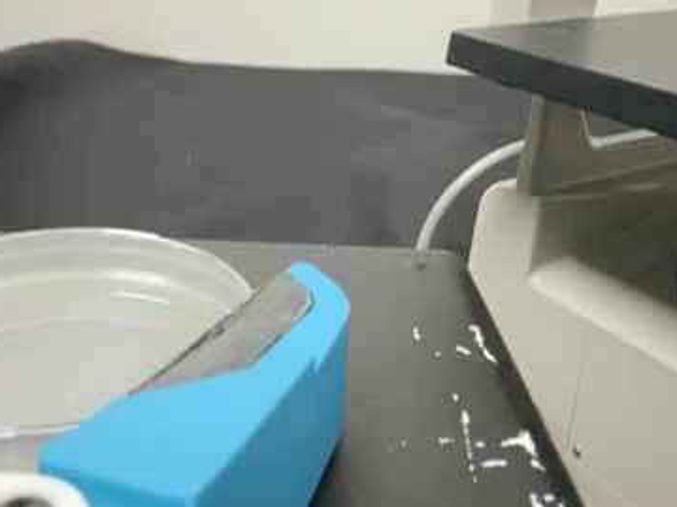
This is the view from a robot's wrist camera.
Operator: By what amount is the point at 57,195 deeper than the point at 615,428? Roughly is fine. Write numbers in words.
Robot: Twelve inches.
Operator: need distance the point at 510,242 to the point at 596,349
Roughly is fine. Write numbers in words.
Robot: Two inches.
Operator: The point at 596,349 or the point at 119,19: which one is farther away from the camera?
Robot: The point at 119,19.
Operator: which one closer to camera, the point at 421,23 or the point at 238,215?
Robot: The point at 238,215.
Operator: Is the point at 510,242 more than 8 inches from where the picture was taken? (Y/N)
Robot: Y.
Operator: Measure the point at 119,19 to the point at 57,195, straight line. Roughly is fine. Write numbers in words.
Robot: Eighteen inches.
